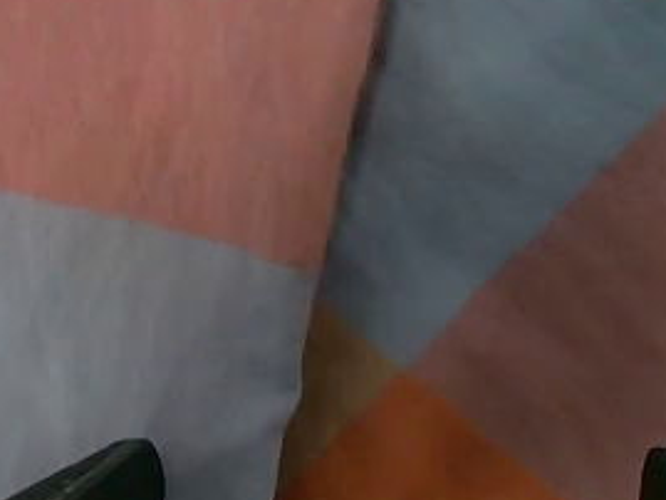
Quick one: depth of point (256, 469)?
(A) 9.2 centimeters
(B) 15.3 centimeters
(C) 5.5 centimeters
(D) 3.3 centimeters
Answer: (B)
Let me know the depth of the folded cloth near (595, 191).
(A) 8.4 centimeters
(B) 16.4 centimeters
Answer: (B)
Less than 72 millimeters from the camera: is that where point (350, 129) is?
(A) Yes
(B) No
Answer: (B)
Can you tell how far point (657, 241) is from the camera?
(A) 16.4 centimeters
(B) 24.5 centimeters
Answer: (A)
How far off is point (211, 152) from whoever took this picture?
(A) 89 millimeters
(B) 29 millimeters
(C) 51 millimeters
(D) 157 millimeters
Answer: (D)
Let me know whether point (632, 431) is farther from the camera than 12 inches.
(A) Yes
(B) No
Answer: (B)
